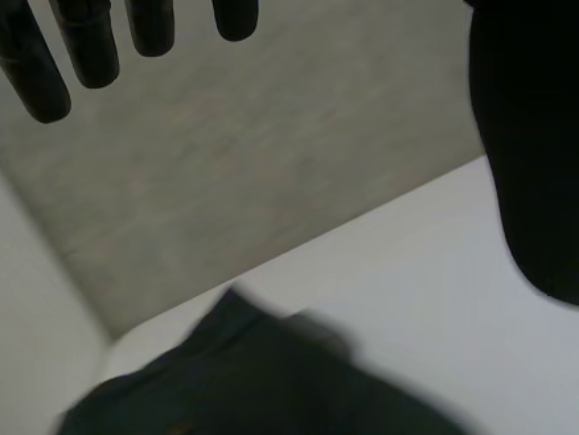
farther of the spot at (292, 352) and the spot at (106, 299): spot at (106, 299)
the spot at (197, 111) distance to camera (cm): 66.0
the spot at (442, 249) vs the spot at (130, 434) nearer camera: spot at (130, 434)
